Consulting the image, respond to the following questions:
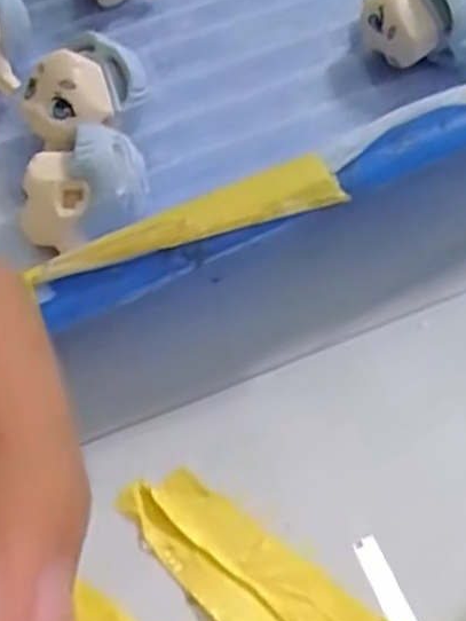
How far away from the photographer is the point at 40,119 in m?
0.184

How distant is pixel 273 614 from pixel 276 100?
11.5 centimetres

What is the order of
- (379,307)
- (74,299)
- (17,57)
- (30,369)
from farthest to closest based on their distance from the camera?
(17,57) > (379,307) > (74,299) > (30,369)

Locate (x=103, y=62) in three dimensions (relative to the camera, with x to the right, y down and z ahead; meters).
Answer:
(-0.029, -0.055, 0.188)

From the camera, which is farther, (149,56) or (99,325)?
(149,56)

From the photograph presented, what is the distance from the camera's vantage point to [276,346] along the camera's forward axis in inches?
6.91

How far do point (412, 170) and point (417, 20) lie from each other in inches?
1.88

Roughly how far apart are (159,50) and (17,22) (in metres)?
0.035

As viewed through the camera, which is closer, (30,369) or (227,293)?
(30,369)

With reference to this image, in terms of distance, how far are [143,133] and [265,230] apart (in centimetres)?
5.4

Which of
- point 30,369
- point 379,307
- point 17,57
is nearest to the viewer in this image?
point 30,369

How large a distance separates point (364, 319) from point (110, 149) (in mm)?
62

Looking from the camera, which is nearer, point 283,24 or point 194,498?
point 194,498

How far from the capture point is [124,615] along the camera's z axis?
0.501 ft

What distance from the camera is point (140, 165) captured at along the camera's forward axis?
0.590ft

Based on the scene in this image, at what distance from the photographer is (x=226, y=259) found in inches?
6.29

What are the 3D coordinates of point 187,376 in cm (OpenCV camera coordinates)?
(-0.9, 1.3, 17.2)

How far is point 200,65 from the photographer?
8.31 inches

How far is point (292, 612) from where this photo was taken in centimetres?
15.4

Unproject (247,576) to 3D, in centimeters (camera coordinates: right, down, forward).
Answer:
(0.3, 4.6, 15.7)

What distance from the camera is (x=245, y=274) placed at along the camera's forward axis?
0.537ft

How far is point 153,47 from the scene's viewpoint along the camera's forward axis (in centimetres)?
21.3

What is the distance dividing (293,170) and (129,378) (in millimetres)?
50
